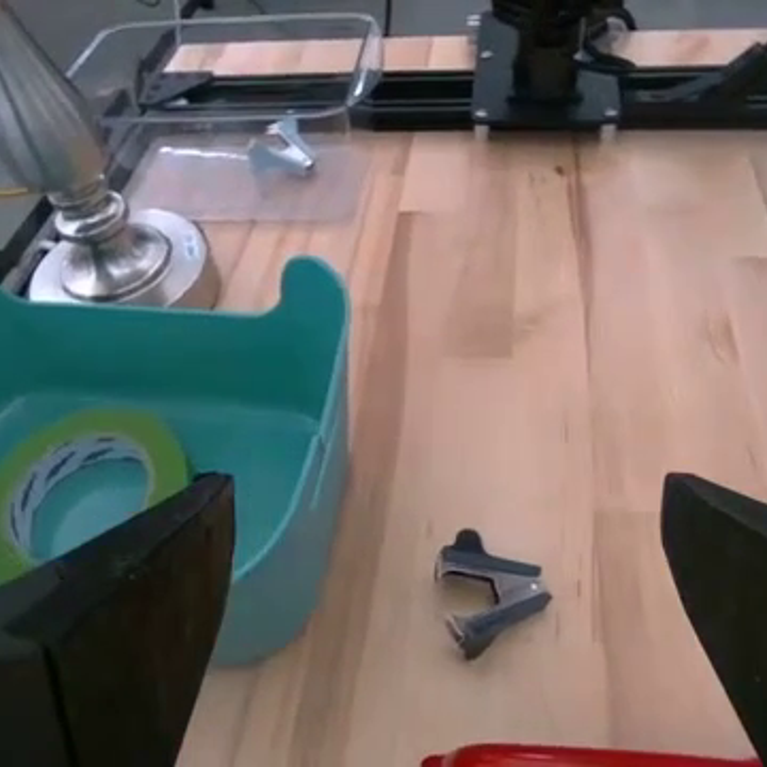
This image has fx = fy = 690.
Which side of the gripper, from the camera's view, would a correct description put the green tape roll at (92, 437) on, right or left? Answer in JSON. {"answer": "left"}
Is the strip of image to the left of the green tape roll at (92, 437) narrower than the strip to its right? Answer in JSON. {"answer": "yes"}
